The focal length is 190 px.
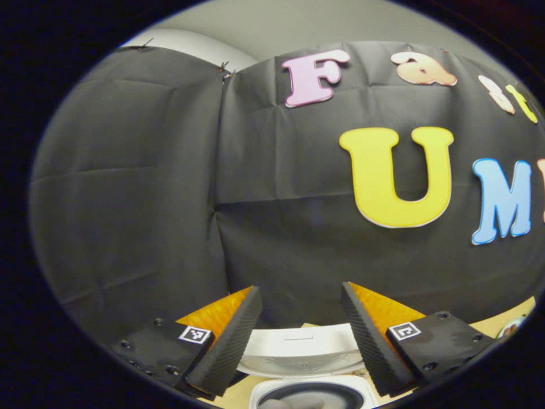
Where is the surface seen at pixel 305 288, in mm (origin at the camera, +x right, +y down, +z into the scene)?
(110, 343, 577)

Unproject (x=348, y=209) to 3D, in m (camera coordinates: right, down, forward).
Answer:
(0.227, 0.018, 0.506)

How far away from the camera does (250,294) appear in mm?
129

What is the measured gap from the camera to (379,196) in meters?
0.448

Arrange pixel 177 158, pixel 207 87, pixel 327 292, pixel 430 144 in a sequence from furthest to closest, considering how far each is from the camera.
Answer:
1. pixel 207 87
2. pixel 177 158
3. pixel 327 292
4. pixel 430 144

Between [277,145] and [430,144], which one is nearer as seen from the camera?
[430,144]

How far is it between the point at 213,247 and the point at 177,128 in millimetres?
586

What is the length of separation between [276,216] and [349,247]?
27.5 centimetres

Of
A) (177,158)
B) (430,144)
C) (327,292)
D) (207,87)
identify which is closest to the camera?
(430,144)

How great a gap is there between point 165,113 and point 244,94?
0.401 m

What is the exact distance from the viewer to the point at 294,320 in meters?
0.604

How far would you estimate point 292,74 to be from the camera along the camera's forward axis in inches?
23.45

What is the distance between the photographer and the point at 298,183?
1.931ft

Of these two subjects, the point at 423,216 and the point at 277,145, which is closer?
the point at 423,216

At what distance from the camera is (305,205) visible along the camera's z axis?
57.6 centimetres

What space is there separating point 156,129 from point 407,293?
1118 mm

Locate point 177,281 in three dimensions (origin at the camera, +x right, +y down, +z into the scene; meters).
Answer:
(-0.374, 0.323, 0.565)

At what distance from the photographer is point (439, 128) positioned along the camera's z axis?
32.4 cm

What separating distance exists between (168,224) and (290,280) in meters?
0.499

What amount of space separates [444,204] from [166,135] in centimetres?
98.5

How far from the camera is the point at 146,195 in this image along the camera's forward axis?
521mm

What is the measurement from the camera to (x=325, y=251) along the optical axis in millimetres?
547
